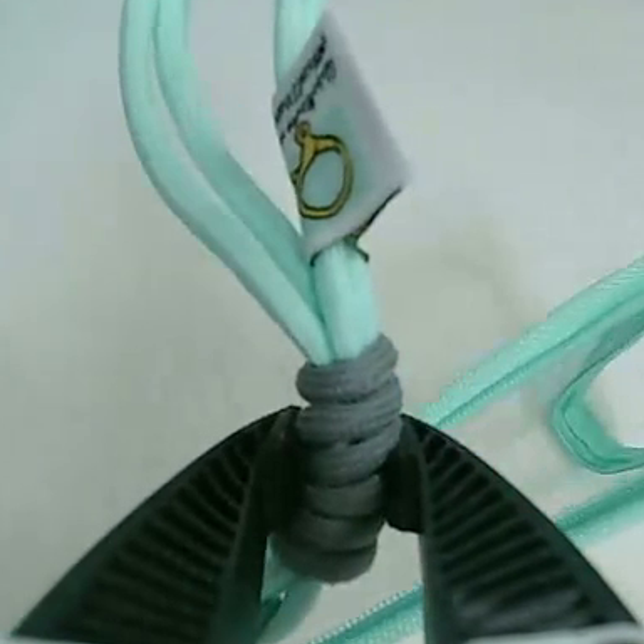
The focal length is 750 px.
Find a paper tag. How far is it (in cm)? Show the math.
Location: (346, 163)
Endpoints: (312, 33), (362, 233)
Size in the image = sqrt((362 - 312)^2 + (233 - 33)^2) = 206 px
Physical size: about 3.2 cm
Distance = focal length * physical size / size in the image = 750 * 3.2 / 206 = 11.7 cm
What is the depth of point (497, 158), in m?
0.335
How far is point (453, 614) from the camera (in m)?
0.088
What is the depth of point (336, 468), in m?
0.125
